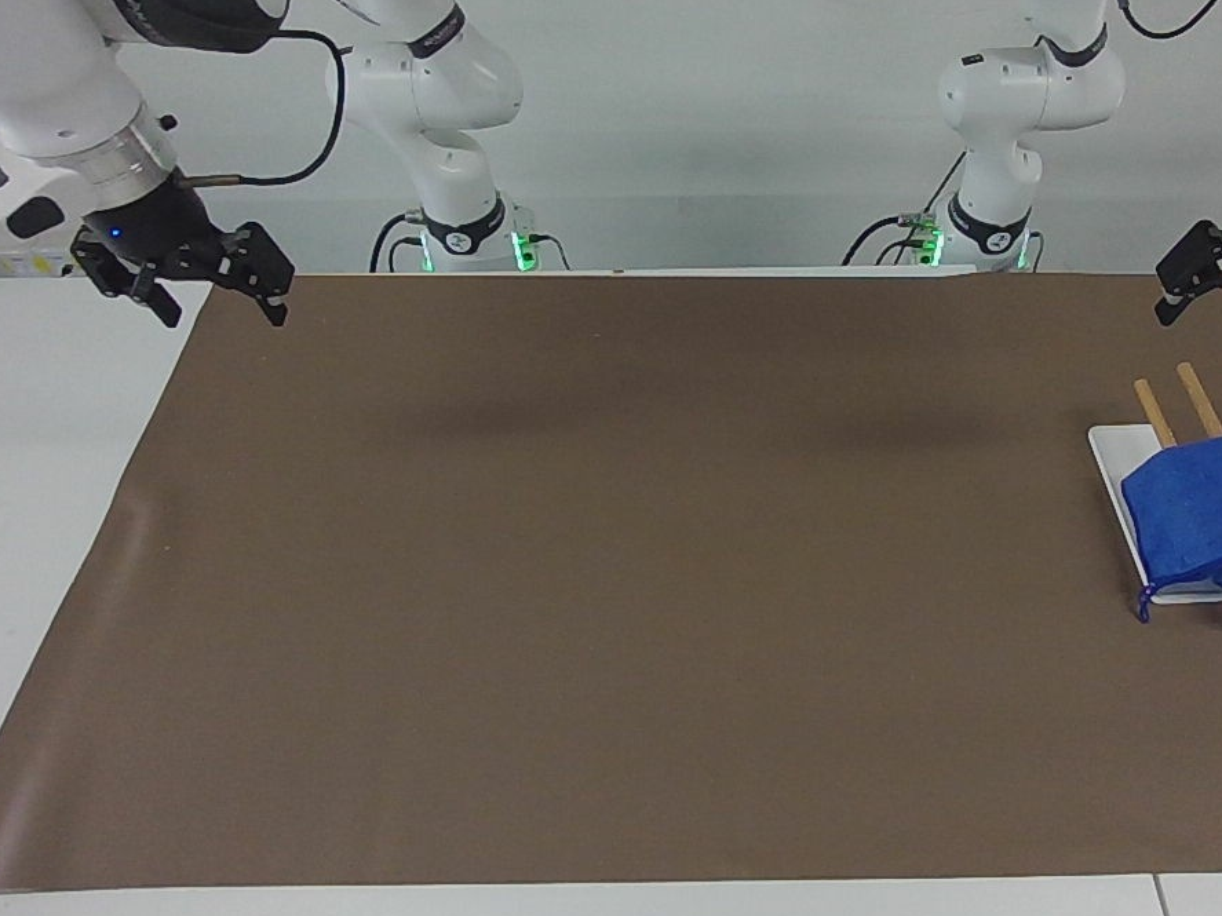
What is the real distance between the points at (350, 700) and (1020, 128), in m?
1.079
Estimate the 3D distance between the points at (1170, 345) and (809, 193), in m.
0.951
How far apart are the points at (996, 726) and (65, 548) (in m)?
1.053
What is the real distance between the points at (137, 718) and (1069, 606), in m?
0.989
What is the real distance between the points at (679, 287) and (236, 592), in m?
0.684
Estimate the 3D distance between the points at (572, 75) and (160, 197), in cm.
117.7
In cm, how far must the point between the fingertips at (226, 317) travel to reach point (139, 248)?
13.1
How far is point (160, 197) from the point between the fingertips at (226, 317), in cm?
16.2
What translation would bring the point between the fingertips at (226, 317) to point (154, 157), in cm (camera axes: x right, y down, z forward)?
4.8, -8.7, -16.3
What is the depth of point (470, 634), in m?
0.918
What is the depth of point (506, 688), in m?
0.883
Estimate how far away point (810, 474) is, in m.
1.046
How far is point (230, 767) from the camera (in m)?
0.830
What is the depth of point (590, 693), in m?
0.883
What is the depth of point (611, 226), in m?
1.950
